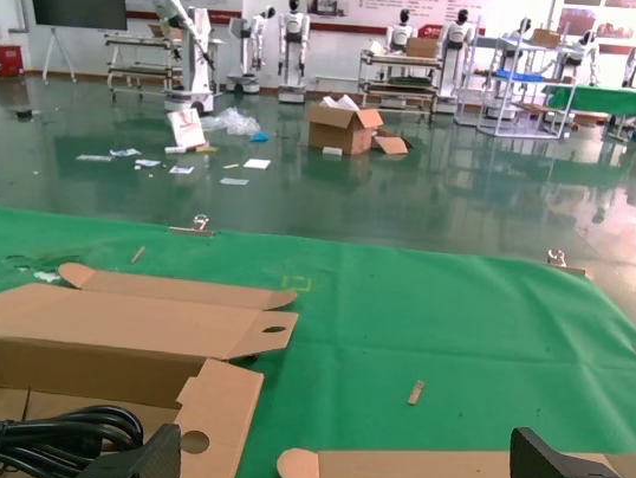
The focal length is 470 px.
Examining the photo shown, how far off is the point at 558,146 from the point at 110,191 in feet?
14.528

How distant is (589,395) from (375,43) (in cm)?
571.0

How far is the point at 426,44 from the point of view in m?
5.422

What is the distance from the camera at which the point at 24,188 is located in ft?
9.639

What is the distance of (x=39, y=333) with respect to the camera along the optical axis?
1.339 feet

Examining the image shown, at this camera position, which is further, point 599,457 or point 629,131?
point 629,131

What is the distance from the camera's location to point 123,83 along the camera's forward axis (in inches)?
238.87

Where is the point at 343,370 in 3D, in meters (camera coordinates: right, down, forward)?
(0.026, 0.133, 0.468)

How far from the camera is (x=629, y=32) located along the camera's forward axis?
5.040m

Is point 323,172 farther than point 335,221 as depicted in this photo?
Yes

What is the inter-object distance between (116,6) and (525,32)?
15.989ft

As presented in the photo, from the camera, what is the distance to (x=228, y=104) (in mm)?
5599

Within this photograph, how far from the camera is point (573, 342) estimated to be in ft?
1.761

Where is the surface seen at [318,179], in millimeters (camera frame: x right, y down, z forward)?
(5, -454, 3533)

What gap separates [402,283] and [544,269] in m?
0.235

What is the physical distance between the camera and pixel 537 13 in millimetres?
5199

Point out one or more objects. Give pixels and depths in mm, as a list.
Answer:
- stray carton (343, 129): 4057 mm

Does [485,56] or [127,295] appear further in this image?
[485,56]
